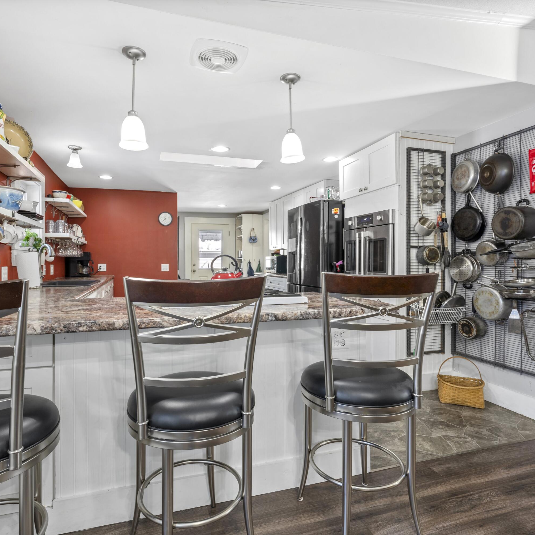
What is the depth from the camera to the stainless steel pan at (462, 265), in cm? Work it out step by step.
Edges: (451, 277), (476, 258)
Real size parallel to the image plane ≈ 26.9 cm
Size in the image = √((476 - 451)² + (277 - 258)²) = 31 px
Focal length ≈ 360 px
Depth = focal length · real size / size in the image = 360 · 26.9 / 31 = 312.4 cm
